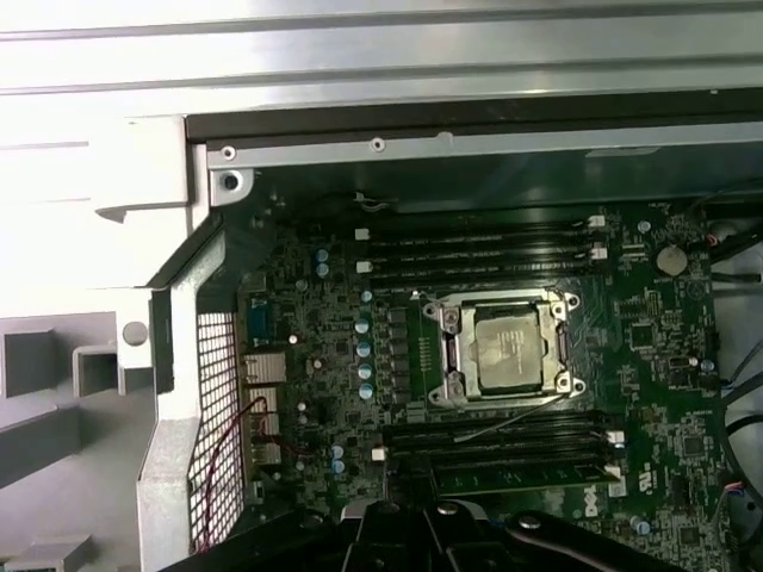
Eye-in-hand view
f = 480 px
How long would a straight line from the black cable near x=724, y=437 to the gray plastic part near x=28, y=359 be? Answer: Approximately 446 millimeters
